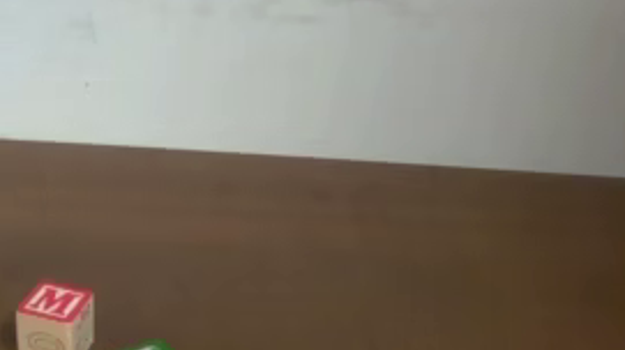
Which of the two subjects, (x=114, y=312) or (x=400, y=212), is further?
(x=400, y=212)

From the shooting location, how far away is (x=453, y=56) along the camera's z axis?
63.8cm

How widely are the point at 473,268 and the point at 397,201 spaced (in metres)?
0.10

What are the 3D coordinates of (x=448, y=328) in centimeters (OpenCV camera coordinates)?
(7.6, 8.9, 44.8)

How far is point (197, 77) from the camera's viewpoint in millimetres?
612

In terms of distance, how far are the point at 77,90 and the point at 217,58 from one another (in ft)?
0.39

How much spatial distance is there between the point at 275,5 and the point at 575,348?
0.32m

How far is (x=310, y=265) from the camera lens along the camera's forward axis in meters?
0.49

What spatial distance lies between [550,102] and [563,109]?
0.047 feet

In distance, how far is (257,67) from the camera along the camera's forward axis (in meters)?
0.62

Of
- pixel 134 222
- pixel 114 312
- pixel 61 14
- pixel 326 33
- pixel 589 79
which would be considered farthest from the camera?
pixel 589 79

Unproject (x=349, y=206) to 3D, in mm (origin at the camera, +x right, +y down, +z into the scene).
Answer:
(25, 24, 575)

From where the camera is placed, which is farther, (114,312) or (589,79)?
(589,79)

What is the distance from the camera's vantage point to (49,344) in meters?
0.35

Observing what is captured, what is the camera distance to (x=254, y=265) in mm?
477

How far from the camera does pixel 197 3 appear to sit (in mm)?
588

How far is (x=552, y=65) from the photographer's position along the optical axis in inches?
25.77

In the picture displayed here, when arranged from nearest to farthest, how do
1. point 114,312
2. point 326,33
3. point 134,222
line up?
point 114,312, point 134,222, point 326,33

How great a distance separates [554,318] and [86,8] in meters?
0.40

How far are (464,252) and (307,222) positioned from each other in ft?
0.35

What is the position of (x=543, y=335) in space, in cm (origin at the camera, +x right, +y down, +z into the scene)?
(12.9, 9.3, 45.6)

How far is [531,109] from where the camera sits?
668mm
